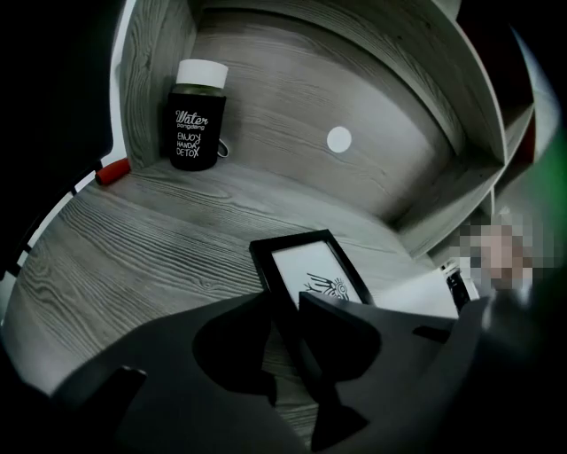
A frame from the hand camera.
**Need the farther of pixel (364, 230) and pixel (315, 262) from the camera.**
Pixel (364, 230)

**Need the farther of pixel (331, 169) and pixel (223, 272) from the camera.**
Pixel (331, 169)

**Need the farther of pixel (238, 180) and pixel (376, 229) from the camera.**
Pixel (376, 229)

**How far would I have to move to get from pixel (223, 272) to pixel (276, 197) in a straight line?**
5.6 in

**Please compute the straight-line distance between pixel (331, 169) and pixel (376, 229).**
6.8 in

